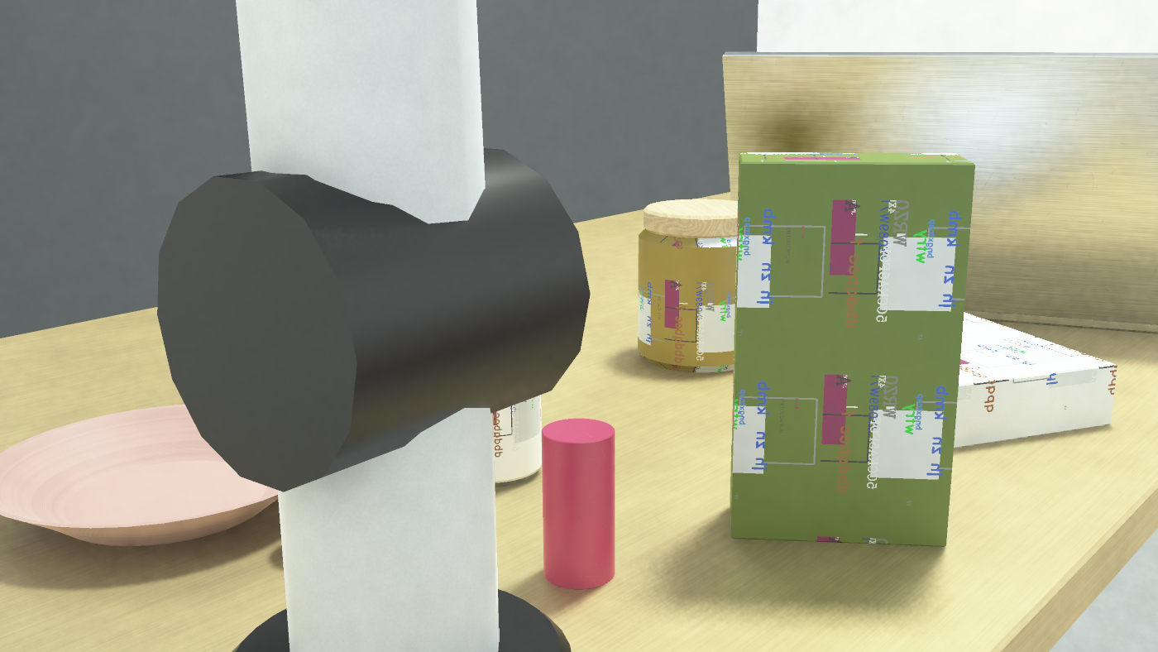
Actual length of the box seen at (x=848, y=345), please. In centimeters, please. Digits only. 17.5
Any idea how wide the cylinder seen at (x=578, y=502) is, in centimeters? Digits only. 3.0
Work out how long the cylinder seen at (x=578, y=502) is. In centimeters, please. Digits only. 7.1
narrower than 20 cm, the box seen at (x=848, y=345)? yes
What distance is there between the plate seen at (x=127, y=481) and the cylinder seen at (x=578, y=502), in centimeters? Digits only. 26.2
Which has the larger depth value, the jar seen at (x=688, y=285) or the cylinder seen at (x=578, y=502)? jar
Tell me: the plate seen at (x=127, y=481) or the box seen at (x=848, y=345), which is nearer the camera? box
